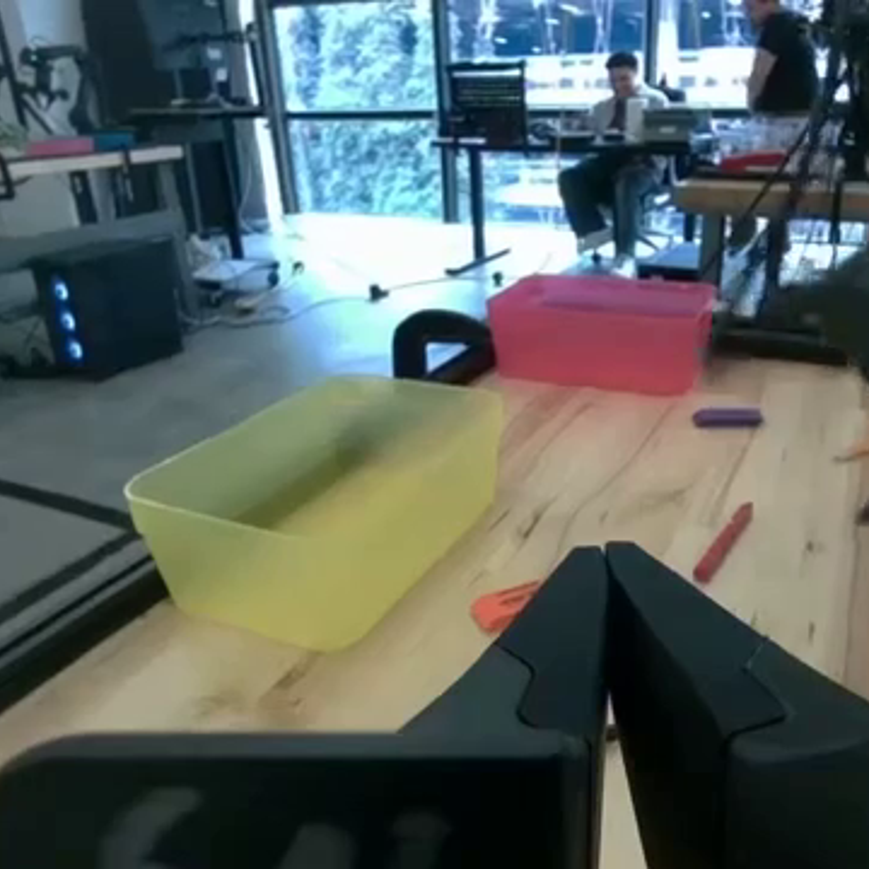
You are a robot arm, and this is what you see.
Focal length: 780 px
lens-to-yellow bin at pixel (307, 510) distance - 475 mm
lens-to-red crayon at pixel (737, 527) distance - 451 mm
